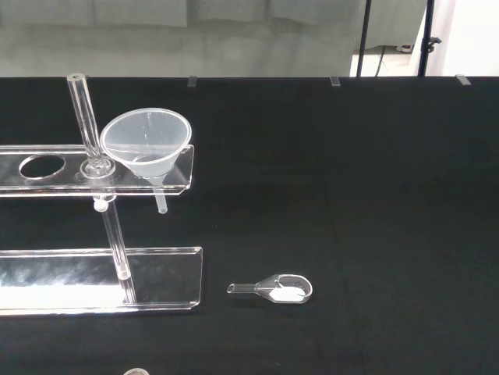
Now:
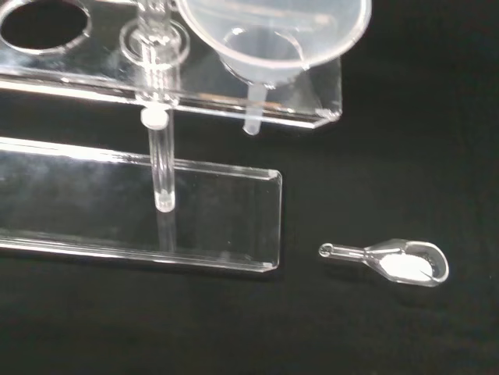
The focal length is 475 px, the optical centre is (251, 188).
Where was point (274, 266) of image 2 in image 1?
[196, 303]
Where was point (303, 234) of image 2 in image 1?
[218, 283]
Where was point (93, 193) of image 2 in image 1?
[78, 275]
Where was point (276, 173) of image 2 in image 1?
[199, 248]
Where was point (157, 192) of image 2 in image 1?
[117, 265]
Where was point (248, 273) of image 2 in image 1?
[181, 311]
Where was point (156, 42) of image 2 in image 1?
[98, 167]
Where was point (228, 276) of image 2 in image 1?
[166, 313]
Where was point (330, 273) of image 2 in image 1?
[237, 304]
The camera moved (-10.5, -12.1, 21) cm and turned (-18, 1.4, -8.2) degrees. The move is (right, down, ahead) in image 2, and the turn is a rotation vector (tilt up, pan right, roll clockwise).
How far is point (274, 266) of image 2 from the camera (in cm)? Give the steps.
Same point in image 1: (196, 303)
Lens distortion: small
With the camera's turn undone = (196, 303) rotated by (18, -1.4, 8.2) degrees = (181, 143)
Disparity in y = 143 − 266 = -123 px
Pixels from centre = 143 − 188 = -45 px
Depth = (focal length × move down − pixels from centre × move ahead) / disparity = (475 × (-12.1) − (-45) × 21) / (-123) = (-5747.5 − (-945)) / (-123) = -4802.5 / (-123) = 39.0 cm
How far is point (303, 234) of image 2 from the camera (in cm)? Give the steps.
Same point in image 1: (218, 283)
Lens distortion: small
With the camera's turn undone = (218, 283) rotated by (18, -1.4, 8.2) degrees = (204, 126)
Disparity in y = 126 − 234 = -108 px
Pixels from centre = 126 − 188 = -62 px
Depth = (focal length × move down − pixels from centre × move ahead) / disparity = (475 × (-12.1) − (-62) × 21) / (-108) = (-5747.5 − (-1302)) / (-108) = -4445.5 / (-108) = 41.2 cm
